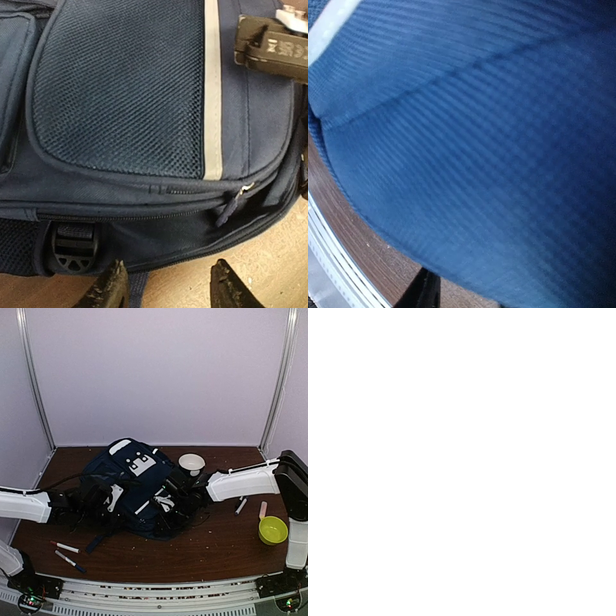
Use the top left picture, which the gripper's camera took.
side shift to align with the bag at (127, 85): 2.1 cm left
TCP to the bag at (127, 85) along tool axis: 5.0 cm
